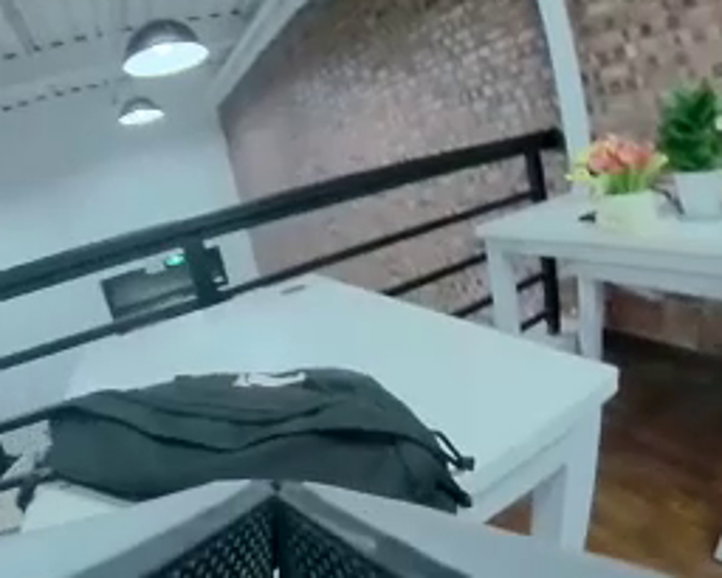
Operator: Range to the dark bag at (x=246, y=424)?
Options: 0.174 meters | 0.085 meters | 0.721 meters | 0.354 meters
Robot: 0.354 meters
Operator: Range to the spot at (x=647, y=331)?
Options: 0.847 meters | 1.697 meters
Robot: 1.697 meters
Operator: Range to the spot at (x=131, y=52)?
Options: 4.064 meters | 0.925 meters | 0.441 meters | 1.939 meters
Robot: 1.939 meters
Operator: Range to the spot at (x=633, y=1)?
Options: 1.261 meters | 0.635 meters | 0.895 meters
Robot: 1.261 meters
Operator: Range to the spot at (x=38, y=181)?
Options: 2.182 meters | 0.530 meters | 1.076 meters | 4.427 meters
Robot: 4.427 meters
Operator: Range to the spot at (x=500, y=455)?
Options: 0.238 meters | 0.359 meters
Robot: 0.359 meters
